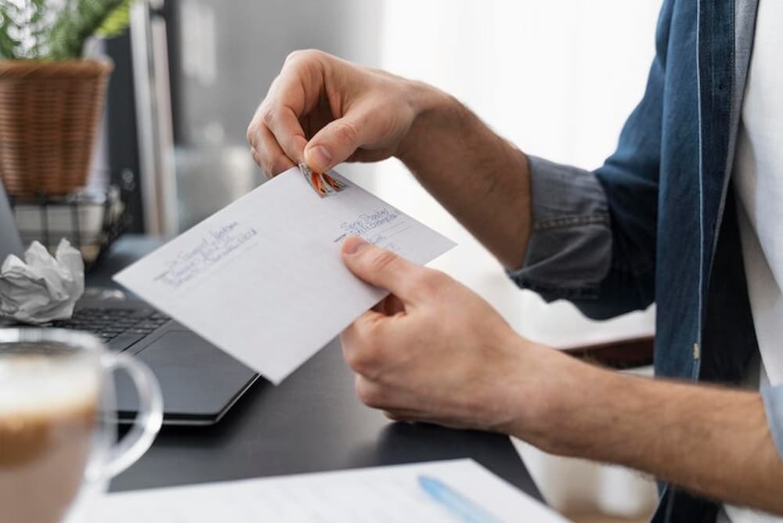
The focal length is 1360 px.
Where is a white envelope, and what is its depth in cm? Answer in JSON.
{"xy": [276, 268], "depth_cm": 79.1}
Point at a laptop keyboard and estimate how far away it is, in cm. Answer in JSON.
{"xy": [114, 325], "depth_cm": 97.5}
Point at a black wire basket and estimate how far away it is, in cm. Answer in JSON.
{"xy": [73, 220], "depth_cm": 132.0}
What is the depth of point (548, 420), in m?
0.792
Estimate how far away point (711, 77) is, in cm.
100.8
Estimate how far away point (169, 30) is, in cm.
180.5
